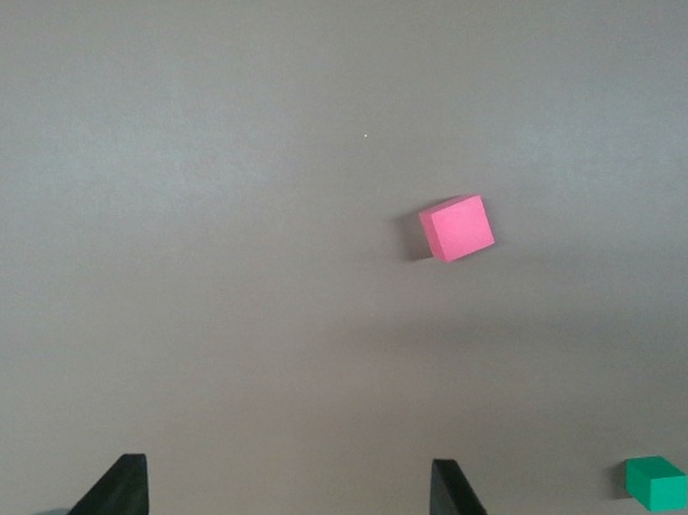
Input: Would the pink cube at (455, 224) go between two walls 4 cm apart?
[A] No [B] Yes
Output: [A]
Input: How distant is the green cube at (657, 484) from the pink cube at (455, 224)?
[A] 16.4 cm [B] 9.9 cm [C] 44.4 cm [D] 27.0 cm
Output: [C]
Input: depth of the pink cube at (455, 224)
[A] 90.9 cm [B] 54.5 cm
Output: [B]
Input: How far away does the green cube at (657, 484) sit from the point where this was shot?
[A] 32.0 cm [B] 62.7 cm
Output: [B]
